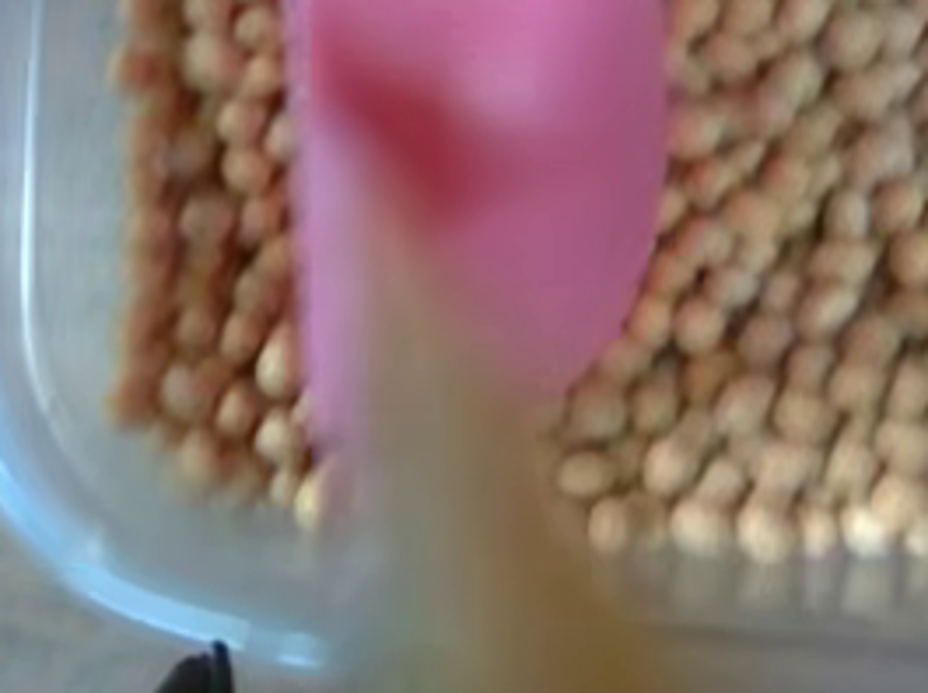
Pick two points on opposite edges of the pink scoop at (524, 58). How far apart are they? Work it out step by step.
Actual size ≈ 4.0 cm
Opposite edges: (293, 68), (660, 53)
Size in the image = √((660 − 293)² + (68 − 53)²) = 367 px
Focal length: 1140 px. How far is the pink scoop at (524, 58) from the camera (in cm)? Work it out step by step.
Distance = focal length × actual size / size in the image = 1140 × 4.0 / 367 = 12.4 cm
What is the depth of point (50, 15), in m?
0.139
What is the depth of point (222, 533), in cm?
13.2
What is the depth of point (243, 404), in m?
0.142
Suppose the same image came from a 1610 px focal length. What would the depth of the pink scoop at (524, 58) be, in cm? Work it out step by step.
Distance = focal length × actual size / size in the image = 1610 × 4.0 / 367 = 17.5 cm
